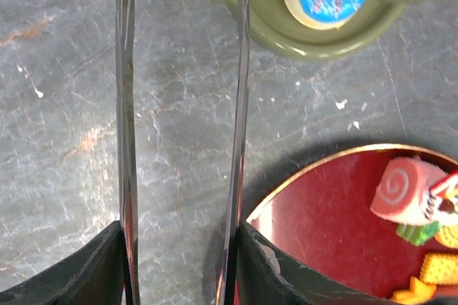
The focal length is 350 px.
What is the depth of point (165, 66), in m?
0.301
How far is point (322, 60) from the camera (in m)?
0.300
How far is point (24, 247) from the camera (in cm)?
33.0
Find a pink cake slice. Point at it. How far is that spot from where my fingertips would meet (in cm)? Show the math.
Where the fingertips would meet: at (179, 227), depth ≈ 14.9 cm
Pink cake slice: at (410, 175), depth ≈ 30.5 cm
Ahead = object depth - fingertip depth = 30.5 - 14.9 = 15.6 cm
Right of the fingertips ≈ 19.9 cm
Down from the fingertips ≈ -2.5 cm
Distance = sqrt(ahead^2 + right^2 + down^2) = sqrt(15.6^2 + 19.9^2 + (-2.5)^2) = 25.4 cm
